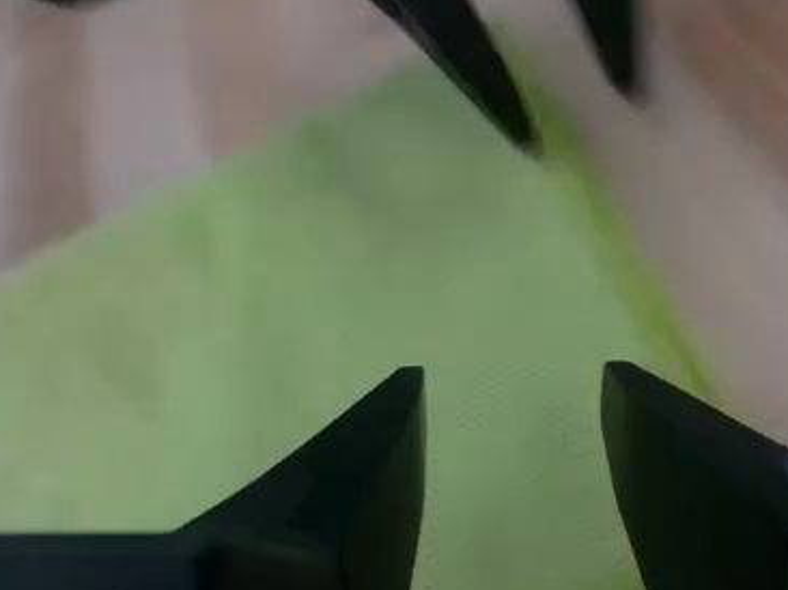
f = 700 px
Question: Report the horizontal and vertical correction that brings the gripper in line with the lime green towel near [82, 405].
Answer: Left by 11.3cm, then down by 4.6cm

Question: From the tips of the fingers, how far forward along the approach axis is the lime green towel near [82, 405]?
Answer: 7.4cm

